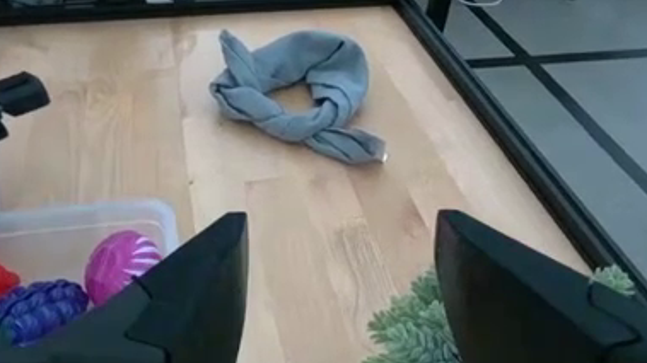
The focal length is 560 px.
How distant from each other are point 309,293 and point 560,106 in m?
1.981

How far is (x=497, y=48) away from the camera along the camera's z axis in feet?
7.898

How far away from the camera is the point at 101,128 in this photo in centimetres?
51.4

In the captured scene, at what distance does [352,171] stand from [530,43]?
7.345 feet

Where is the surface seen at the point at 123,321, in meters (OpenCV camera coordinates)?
(-0.023, 0.016, 0.063)

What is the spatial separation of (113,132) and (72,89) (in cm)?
8.7

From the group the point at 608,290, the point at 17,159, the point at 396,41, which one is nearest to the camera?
the point at 608,290

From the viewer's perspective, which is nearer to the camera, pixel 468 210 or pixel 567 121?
pixel 468 210

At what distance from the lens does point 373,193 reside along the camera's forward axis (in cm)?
48.8

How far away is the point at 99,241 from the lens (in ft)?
1.280

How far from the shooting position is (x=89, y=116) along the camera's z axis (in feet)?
1.722

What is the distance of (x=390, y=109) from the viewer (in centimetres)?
58.1

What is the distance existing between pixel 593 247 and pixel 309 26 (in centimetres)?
41.6

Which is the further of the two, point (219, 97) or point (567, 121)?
point (567, 121)

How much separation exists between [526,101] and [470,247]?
219.3 centimetres

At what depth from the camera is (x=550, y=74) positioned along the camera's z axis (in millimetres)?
2290

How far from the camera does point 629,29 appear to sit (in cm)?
265.0

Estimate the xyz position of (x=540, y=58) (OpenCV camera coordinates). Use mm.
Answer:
(919, -527, 2376)

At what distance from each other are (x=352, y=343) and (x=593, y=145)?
1849 mm

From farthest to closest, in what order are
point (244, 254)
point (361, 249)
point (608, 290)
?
point (361, 249) > point (244, 254) > point (608, 290)

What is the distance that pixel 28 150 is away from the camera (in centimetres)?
48.3

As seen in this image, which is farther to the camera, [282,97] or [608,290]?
[282,97]

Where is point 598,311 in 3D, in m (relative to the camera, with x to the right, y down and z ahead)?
(0.032, 0.015, 0.069)
